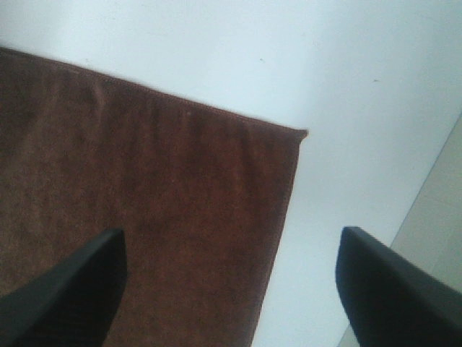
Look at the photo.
Operator: Measure the sideways offset of the towel at (144, 202) from the jaws.
Robot: 6.8 cm to the left.
Operator: Compute the distance along the gripper's forward axis from the finger tips to the towel at (144, 202).
Robot: Around 16.4 cm.
